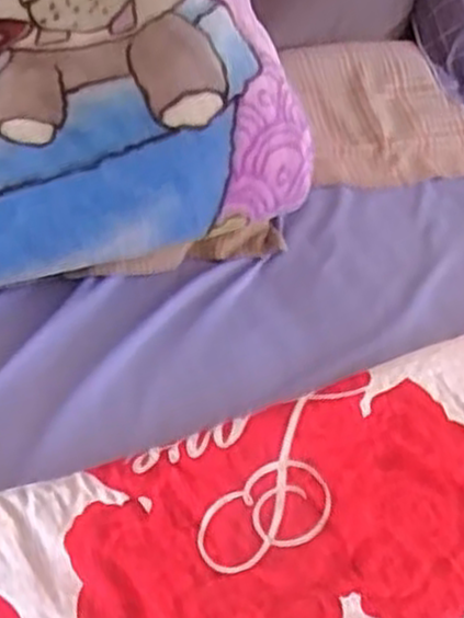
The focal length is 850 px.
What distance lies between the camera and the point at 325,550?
35.22 inches

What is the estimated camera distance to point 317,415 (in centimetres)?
99.4

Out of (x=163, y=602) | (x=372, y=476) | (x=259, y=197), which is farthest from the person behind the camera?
(x=259, y=197)

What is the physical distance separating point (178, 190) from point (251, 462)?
0.345 m

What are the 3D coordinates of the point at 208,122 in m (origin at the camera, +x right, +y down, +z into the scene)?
(-0.030, -0.223, 1.023)

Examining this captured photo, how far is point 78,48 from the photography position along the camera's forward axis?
107.3 cm

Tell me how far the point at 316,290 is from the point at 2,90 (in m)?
0.491

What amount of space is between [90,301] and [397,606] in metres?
0.510

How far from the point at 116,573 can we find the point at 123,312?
1.218ft

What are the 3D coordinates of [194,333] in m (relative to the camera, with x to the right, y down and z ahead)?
(-0.050, 0.032, 1.098)

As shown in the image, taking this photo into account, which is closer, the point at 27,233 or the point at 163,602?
the point at 163,602

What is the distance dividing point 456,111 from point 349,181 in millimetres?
290

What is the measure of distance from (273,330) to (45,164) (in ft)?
1.209

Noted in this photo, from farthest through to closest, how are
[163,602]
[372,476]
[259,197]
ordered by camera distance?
[259,197] → [372,476] → [163,602]

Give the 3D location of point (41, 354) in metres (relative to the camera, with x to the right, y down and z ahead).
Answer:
(-0.230, 0.055, 0.999)

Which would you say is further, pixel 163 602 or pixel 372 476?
pixel 372 476

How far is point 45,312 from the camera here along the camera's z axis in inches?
42.17

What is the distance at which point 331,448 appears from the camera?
0.978 m

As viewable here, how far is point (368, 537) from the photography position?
3.001 feet

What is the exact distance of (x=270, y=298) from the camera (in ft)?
3.819

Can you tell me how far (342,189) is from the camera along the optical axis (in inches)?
52.70

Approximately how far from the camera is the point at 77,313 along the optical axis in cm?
106.2
